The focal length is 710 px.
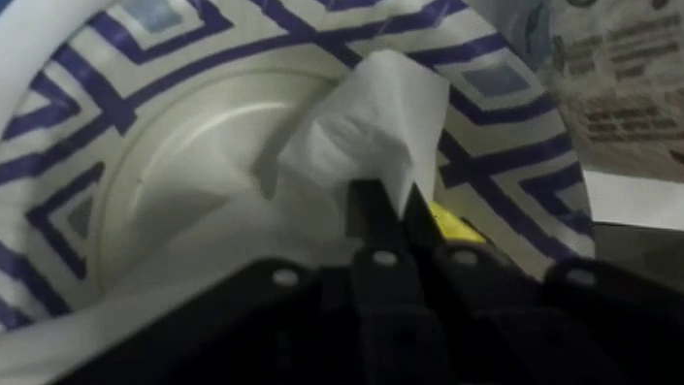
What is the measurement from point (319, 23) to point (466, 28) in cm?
3.9

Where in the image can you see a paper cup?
(672, 41)

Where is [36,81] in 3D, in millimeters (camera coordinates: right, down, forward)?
(-81, -29, 178)

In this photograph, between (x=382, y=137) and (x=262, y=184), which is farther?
(x=262, y=184)

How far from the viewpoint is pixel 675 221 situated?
24.1 cm

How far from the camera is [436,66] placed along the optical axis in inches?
7.70

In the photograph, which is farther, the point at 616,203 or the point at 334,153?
the point at 616,203

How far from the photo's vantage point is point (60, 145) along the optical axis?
18.1 centimetres

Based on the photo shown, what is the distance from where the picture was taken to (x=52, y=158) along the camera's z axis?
0.181 metres

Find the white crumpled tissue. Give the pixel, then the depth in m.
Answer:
(357,131), 0.175 m

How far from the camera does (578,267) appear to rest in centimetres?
13.1

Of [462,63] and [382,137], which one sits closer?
[382,137]

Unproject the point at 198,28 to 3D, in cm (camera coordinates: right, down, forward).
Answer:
(-4.0, -4.5, 19.1)

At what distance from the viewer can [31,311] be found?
6.97 inches

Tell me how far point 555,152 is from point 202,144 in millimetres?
96

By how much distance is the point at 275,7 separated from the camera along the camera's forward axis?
0.191 m

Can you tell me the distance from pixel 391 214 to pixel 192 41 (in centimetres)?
8.1

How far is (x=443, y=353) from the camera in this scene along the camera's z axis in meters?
0.099
